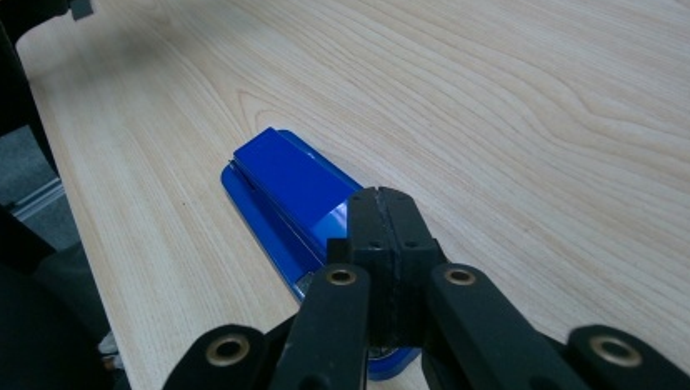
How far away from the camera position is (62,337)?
227 mm

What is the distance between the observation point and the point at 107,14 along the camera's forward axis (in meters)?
0.36

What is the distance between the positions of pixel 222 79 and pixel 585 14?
245 millimetres

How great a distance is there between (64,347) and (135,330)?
3.84 inches

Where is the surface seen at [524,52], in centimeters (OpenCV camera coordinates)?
(10.8, -8.6, 21.7)

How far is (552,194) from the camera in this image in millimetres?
164

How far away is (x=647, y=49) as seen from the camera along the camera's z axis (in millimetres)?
200

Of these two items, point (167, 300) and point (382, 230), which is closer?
point (382, 230)

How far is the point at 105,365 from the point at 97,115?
17.9cm

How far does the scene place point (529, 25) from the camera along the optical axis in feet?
0.75

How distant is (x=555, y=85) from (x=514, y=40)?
4.6 centimetres

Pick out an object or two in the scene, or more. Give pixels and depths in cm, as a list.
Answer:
- stapler (285, 184): 16.9 cm

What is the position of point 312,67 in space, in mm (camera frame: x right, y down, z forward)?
(-22, -88, 250)

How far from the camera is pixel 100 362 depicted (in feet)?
0.80

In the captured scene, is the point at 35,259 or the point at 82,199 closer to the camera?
the point at 82,199

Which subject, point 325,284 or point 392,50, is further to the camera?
point 392,50

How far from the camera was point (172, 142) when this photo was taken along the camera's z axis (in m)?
0.24

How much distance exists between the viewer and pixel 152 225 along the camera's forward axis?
0.659 ft
